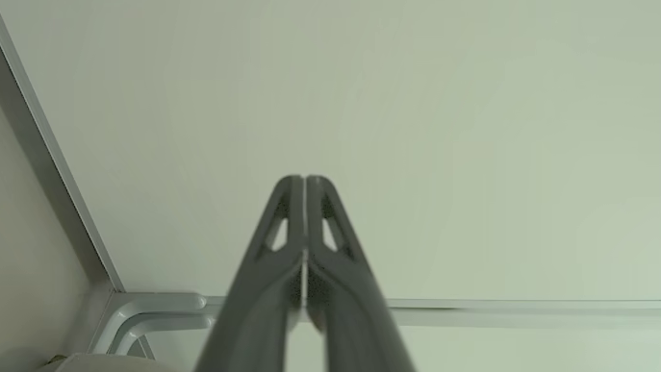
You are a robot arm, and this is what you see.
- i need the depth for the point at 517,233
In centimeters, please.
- 77.7 centimetres
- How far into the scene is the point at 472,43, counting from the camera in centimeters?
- 57.2 centimetres
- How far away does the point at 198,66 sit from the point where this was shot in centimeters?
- 60.1 centimetres
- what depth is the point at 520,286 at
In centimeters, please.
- 86.4 centimetres
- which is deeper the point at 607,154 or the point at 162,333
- The point at 162,333
